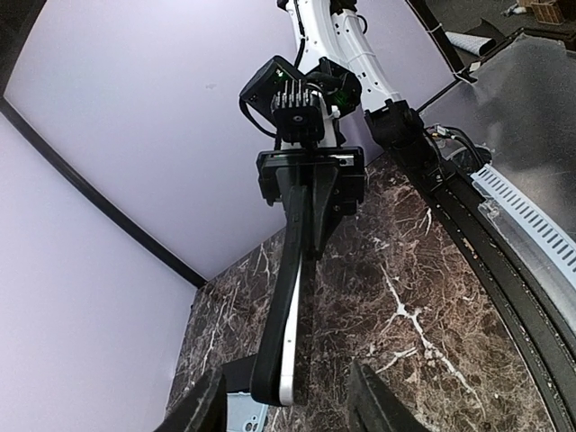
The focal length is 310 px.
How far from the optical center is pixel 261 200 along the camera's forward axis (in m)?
0.873

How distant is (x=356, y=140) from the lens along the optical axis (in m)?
0.752

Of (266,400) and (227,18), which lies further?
(227,18)

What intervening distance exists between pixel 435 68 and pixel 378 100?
0.331 m

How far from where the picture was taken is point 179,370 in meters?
0.691

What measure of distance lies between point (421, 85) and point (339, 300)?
56.6cm

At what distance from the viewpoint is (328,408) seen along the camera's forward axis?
0.358m

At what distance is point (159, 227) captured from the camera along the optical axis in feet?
3.065

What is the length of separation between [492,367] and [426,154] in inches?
15.33

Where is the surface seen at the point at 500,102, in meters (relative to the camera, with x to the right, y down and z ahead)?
(0.448, -0.233, 0.488)

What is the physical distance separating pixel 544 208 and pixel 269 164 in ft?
1.177

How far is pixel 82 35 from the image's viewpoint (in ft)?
1.963

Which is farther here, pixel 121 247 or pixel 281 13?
pixel 121 247

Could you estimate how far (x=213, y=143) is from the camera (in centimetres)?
78.0

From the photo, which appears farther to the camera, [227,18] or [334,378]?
[227,18]

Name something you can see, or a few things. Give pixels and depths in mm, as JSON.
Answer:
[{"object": "cased phone", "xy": [290, 297], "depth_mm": 168}]

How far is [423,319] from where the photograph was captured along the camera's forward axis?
0.353 metres

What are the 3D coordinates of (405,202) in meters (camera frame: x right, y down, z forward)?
(0.228, -0.027, 0.533)
